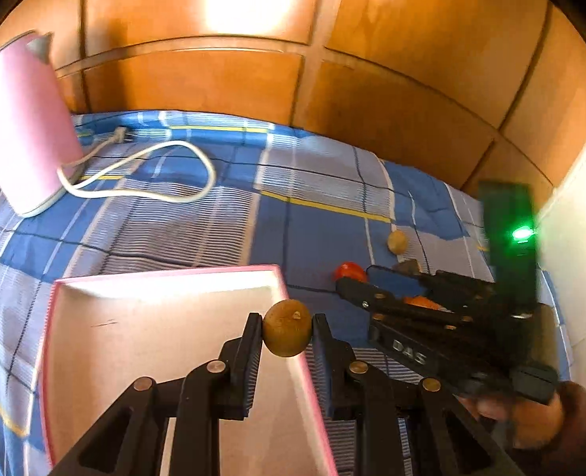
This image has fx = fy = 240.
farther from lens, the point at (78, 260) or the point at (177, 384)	the point at (78, 260)
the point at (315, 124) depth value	35.9 cm
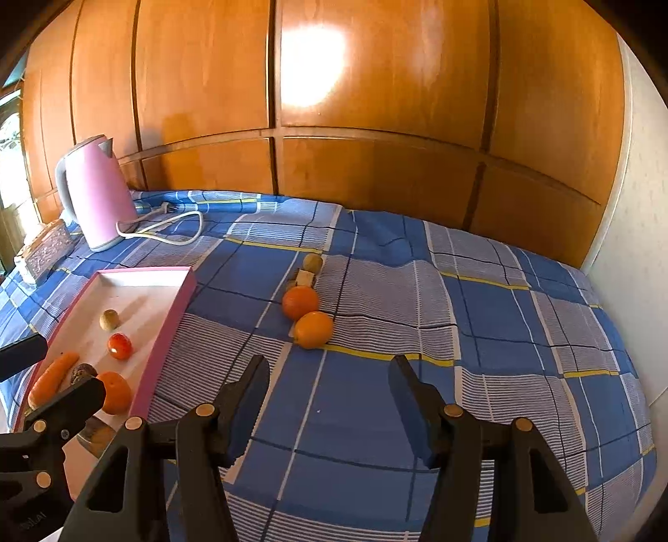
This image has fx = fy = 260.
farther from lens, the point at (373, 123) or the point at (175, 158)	the point at (175, 158)
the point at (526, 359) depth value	22.8 cm
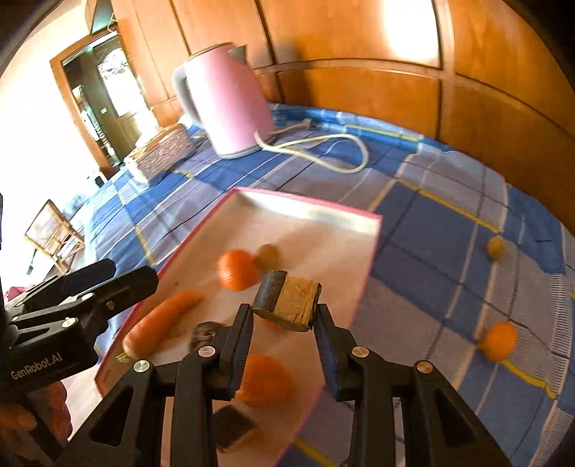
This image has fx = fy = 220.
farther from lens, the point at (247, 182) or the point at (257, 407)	the point at (247, 182)
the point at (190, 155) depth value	51.2 cm
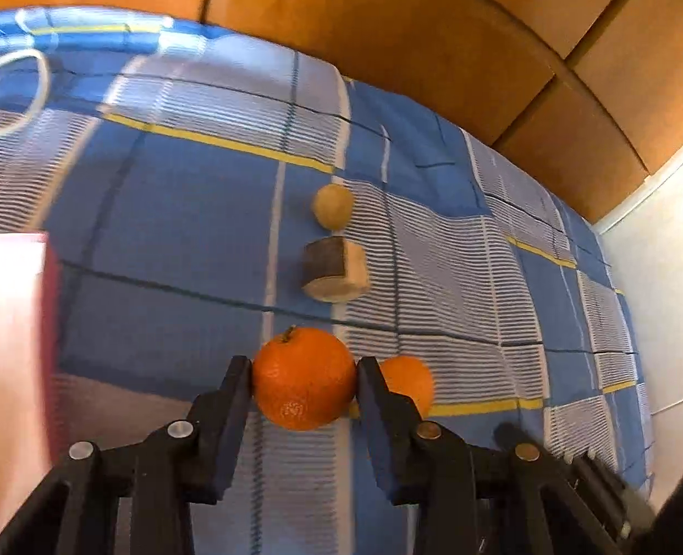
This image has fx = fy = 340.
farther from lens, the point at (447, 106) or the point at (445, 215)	the point at (447, 106)
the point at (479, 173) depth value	32.0 cm
